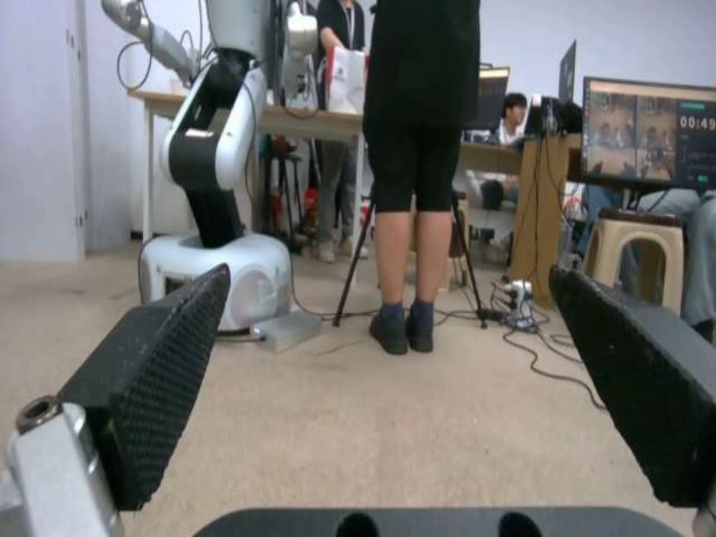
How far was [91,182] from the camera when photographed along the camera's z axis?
165.2 centimetres

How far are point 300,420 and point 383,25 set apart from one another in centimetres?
88.0

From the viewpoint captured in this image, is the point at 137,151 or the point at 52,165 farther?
the point at 137,151

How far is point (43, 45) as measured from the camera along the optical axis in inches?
55.55

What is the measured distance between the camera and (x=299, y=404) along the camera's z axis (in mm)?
876

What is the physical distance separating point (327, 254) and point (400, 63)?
3.818ft

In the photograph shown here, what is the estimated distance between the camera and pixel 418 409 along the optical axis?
0.904m

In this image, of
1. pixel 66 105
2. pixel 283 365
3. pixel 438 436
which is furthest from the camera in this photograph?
pixel 66 105

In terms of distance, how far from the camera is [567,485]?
0.709 meters

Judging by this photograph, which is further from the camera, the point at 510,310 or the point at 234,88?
the point at 510,310

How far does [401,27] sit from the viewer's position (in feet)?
3.496

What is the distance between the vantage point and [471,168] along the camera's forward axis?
2.148 metres

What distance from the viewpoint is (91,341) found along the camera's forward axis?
1.021 meters

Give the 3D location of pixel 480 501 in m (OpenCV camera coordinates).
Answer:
(0.222, 0.320, 0.659)

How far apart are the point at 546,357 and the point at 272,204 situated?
1.664 meters

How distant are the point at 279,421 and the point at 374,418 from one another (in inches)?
8.61

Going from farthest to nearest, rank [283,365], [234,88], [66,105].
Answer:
[66,105] > [234,88] > [283,365]

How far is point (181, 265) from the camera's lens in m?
1.084

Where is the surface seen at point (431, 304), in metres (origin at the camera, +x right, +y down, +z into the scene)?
(0.249, 0.094, 1.251)

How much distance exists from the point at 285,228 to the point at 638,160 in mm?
1828

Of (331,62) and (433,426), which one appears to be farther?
(331,62)

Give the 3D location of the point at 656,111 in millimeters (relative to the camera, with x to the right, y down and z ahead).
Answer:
(1222, -483, 1477)

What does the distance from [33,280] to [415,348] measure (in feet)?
4.687
